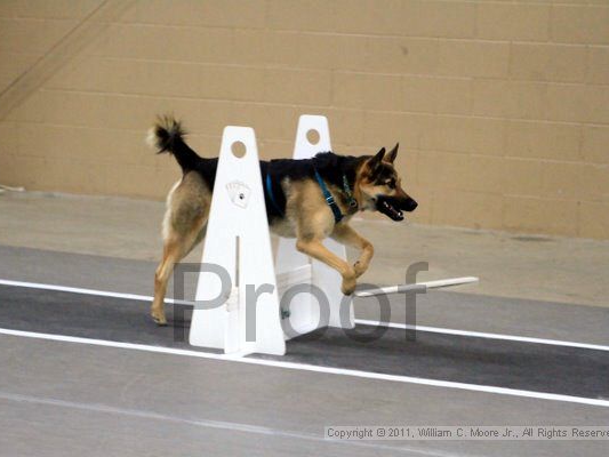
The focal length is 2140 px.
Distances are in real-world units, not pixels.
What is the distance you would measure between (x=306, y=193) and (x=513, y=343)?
188 cm

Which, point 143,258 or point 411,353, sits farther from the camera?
point 143,258

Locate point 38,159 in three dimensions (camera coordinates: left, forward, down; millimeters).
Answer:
(2979, 23941, -773)

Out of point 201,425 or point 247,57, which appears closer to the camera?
point 201,425

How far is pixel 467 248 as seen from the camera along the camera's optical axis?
20038mm

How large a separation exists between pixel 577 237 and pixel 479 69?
190 centimetres

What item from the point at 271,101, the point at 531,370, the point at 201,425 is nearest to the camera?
the point at 201,425

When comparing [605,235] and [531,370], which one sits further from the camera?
[605,235]

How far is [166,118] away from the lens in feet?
44.6

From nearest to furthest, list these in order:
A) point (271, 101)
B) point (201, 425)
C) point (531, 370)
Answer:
point (201, 425)
point (531, 370)
point (271, 101)

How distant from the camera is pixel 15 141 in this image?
2396 centimetres

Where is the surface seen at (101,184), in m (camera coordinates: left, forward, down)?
(2.24, 23.57, -0.48)

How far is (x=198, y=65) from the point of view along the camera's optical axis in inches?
895

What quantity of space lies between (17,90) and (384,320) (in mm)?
9889

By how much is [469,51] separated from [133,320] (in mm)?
7602

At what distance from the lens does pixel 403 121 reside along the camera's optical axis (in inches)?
848

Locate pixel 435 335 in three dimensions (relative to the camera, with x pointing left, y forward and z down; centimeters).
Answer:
(-88, 1428, 71)

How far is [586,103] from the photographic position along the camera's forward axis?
20542 mm

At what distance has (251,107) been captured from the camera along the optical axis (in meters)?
22.4

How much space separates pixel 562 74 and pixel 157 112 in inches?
187

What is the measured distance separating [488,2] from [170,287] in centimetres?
580

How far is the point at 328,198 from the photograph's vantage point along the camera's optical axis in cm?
1315

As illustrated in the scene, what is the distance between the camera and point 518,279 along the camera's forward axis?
18.1 metres
